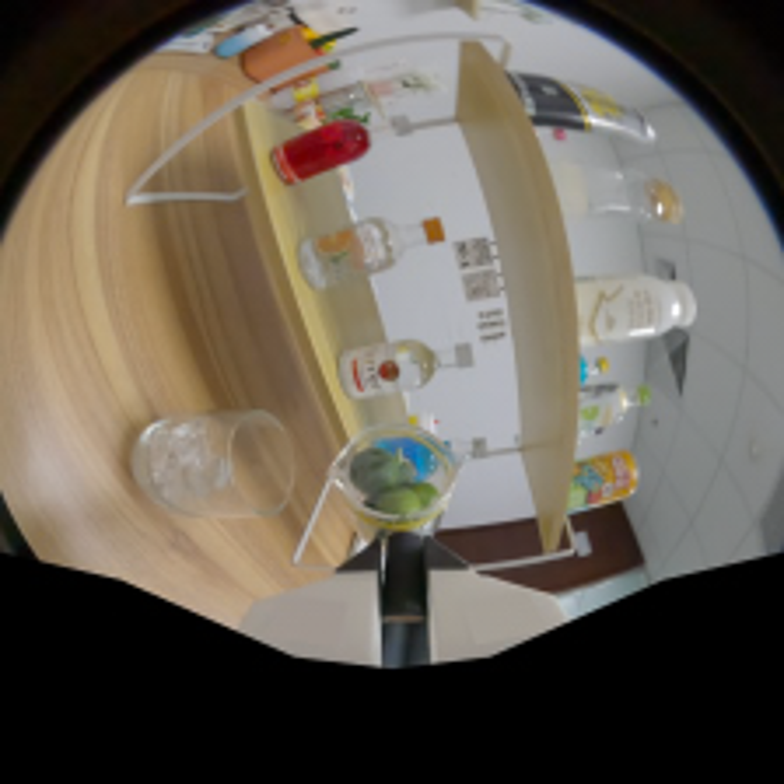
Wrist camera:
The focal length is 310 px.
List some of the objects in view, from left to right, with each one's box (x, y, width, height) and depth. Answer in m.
- glass with ice: [130, 410, 164, 108]; 0.152 m
- red bottle: [270, 119, 101, 67]; 0.146 m
- clear liquor bottle: [298, 217, 146, 73]; 0.176 m
- clear bottle orange cap: [424, 217, 20, 28]; 0.178 m
- white bottle: [574, 276, 122, 70]; 0.163 m

